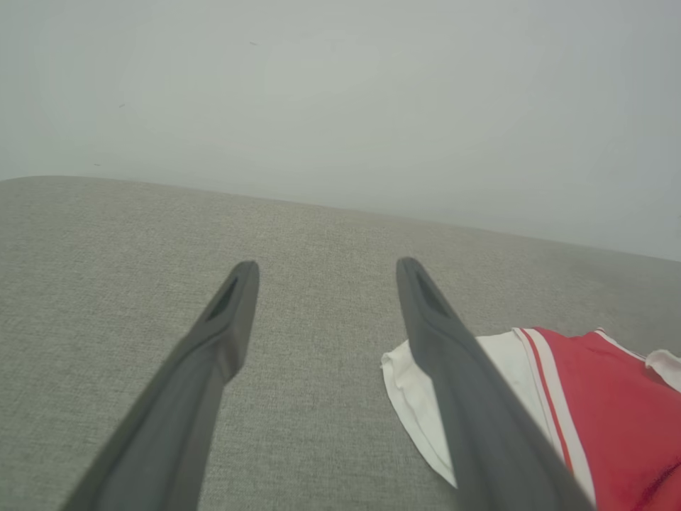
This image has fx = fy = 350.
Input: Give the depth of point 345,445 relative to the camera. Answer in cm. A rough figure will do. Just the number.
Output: 20
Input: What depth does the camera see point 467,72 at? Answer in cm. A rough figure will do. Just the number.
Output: 51
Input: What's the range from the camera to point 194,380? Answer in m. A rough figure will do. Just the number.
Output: 0.07
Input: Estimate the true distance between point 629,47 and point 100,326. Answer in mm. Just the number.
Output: 753
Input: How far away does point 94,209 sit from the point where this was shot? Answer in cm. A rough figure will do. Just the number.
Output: 36
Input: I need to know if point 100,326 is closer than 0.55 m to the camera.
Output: Yes.
